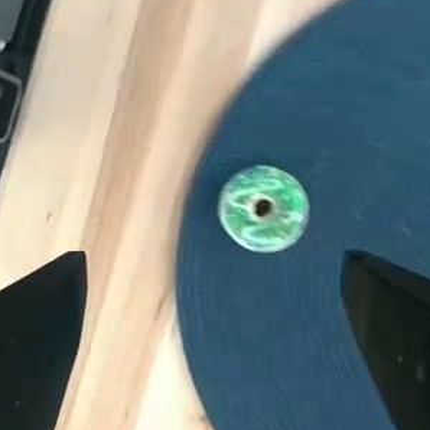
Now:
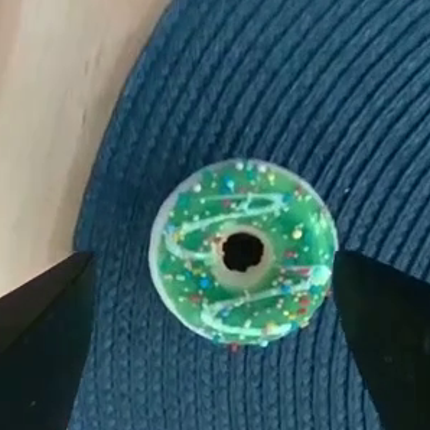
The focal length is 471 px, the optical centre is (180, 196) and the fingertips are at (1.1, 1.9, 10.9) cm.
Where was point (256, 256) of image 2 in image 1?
[269, 208]
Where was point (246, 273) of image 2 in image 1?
[264, 216]
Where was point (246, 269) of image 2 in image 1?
[265, 215]
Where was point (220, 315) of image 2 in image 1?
[251, 233]
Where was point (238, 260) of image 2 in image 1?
[262, 211]
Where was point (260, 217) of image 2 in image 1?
[271, 191]
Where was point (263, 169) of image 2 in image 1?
[272, 170]
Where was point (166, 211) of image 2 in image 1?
[228, 187]
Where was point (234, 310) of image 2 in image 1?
[258, 231]
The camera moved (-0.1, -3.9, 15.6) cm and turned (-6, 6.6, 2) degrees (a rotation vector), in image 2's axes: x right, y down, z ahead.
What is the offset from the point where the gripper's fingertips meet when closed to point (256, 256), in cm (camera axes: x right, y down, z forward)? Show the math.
Same point in image 1: (269, 208)
Lens distortion: small
With the camera's turn undone = (269, 208) rotated by (6, -6.6, -2) degrees = (213, 157)
Disparity in y = 157 - 256 = -99 px
Pixels from centre = 157 - 196 = -39 px
Depth = (focal length · move down - pixels from centre · move ahead) / disparity = (471 · (-3.9) - (-39) · 15.6) / (-99) = (-1836.9 - (-608.4)) / (-99) = -1228.5 / (-99) = 12.4 cm
Right of the camera = (x - centre x) · depth / focal length = (256 - 180) · 12.4 / 471 = 2.0 cm
Down from the camera = (y - centre y) · depth / focal length = (256 - 196) · 12.4 / 471 = 1.6 cm
From the fingertips = (right, down, depth) - fingertips = (2.0, 1.6, 12.4) - (1.1, 1.9, 10.9) = (0.9, -0.3, 1.5) cm
Between the fingers? maybe
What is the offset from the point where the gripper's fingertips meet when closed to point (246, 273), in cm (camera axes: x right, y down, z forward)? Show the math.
Same point in image 1: (264, 216)
Lens distortion: small
With the camera's turn undone = (264, 216) rotated by (6, -6.6, -2) degrees = (209, 165)
Disparity in y = 165 - 273 = -108 px
Pixels from centre = 165 - 196 = -31 px
Depth = (focal length · move down - pixels from centre · move ahead) / disparity = (471 · (-3.9) - (-31) · 15.6) / (-108) = (-1836.9 - (-483.6)) / (-108) = -1353.3 / (-108) = 12.5 cm
Right of the camera = (x - centre x) · depth / focal length = (246 - 180) · 12.5 / 471 = 1.8 cm
Down from the camera = (y - centre y) · depth / focal length = (273 - 196) · 12.5 / 471 = 2.0 cm
From the fingertips = (right, down, depth) - fingertips = (1.8, 2.0, 12.5) - (1.1, 1.9, 10.9) = (0.7, 0.1, 1.6) cm
Between the fingers? no
